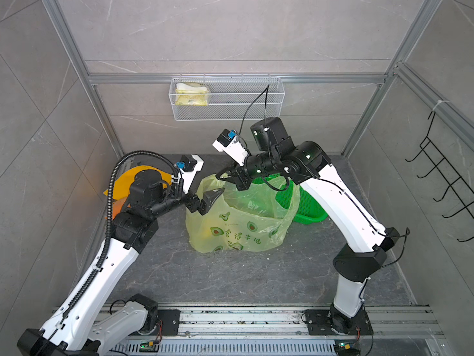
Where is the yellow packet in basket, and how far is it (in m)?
(183, 97), 0.880 m
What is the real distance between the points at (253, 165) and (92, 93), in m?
0.794
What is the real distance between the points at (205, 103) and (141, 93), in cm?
31.3
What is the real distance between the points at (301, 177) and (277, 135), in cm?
10.2
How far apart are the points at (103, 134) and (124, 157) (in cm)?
74.3
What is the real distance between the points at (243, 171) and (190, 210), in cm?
17.0
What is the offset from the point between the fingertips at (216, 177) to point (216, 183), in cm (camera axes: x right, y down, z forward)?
0.0, 1.8, 0.7
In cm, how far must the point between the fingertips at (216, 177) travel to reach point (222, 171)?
4.1
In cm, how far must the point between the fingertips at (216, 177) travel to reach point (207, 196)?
10.3
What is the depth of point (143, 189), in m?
0.471
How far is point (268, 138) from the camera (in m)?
0.508
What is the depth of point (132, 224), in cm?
48.7
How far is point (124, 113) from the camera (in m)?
1.082
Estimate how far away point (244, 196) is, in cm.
88.2
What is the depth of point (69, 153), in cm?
85.6
